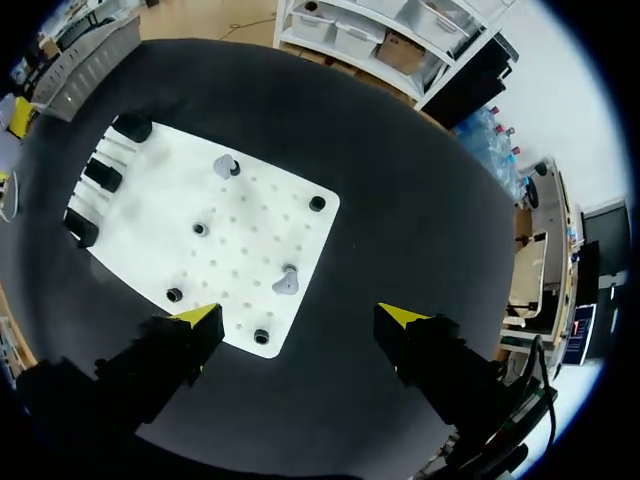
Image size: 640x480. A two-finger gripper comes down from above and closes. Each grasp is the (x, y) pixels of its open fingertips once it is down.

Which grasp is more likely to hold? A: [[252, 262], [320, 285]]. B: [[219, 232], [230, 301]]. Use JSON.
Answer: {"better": "A", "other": "misses"}

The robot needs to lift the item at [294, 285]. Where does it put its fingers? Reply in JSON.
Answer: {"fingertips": [[267, 300], [300, 260]]}

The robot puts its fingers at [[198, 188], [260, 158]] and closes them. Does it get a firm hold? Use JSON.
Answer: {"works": true}

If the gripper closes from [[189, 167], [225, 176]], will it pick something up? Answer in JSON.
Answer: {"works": false, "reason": "finger_hits_object"}

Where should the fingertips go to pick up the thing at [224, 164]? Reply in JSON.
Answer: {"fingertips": [[210, 169], [248, 178]]}

